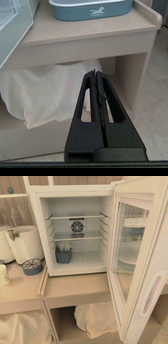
> Looking at this photo, is the spot at pixel (x=70, y=77) or the blue tray at pixel (x=91, y=9) farther from where the picture was taken?
Of the spot at pixel (x=70, y=77) and the blue tray at pixel (x=91, y=9), the more distant from the viewpoint is the spot at pixel (x=70, y=77).
> The spot at pixel (x=138, y=83) from the blue tray at pixel (x=91, y=9), distance?
The direct distance between the spot at pixel (x=138, y=83) and the blue tray at pixel (x=91, y=9) works out to 38.5 centimetres.
> How much is the distance from the spot at pixel (x=148, y=120) to the spot at pixel (x=48, y=113)?
Measured in 3D, the distance from the spot at pixel (x=148, y=120) to the spot at pixel (x=48, y=113) is 85.4 centimetres.
